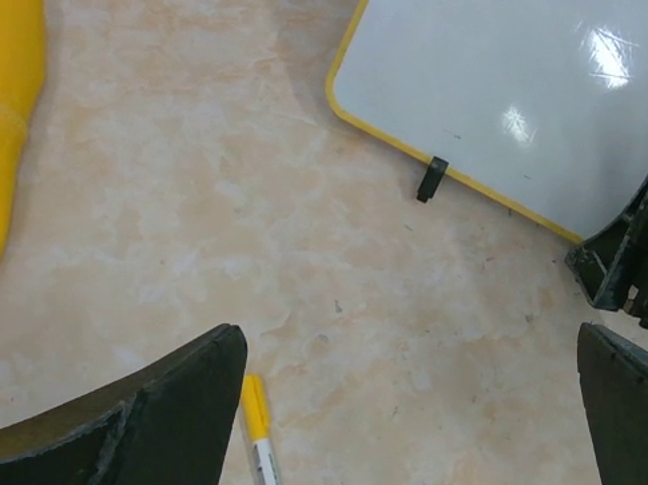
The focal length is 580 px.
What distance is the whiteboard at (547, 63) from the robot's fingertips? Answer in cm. 33.5 cm.
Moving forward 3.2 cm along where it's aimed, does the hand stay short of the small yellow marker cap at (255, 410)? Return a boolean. true
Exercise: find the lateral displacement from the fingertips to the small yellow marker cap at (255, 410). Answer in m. That's 0.092 m left.
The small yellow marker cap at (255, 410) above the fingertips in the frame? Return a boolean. False.
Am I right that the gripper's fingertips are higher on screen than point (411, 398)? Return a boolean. True.
